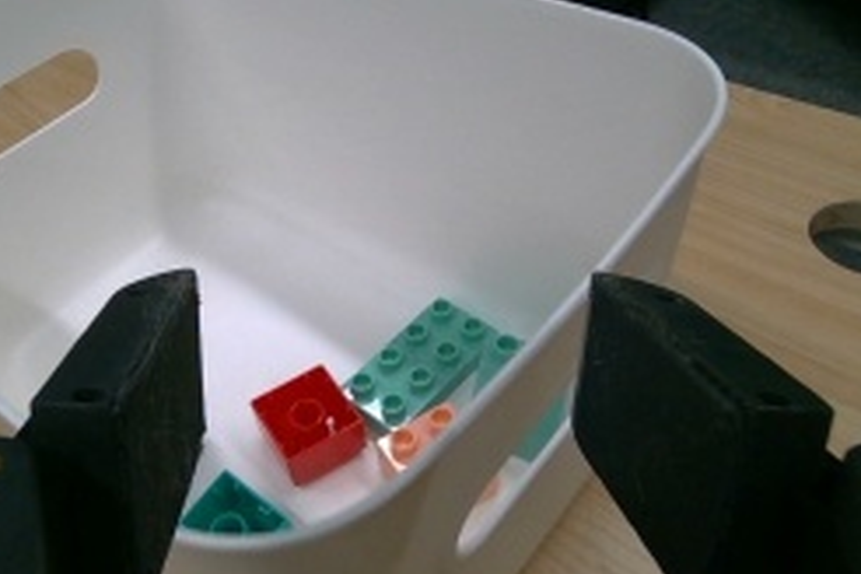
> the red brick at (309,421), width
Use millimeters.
34 mm.
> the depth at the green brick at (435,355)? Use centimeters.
30.0 cm.
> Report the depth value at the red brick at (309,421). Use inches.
11.4 in.
